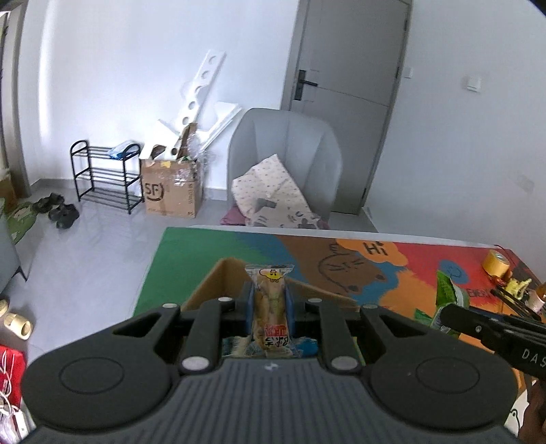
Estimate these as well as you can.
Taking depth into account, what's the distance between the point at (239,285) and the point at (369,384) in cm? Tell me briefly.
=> Roughly 24 cm in a straight line.
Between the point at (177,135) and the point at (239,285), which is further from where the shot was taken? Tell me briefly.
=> The farther one is the point at (177,135).
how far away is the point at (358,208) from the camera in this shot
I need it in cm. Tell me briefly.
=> Estimated at 220 cm.
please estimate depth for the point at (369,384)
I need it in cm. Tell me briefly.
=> That's 5 cm.
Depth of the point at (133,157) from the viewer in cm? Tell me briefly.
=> I'd estimate 164 cm.
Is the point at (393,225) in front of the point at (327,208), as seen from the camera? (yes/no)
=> No
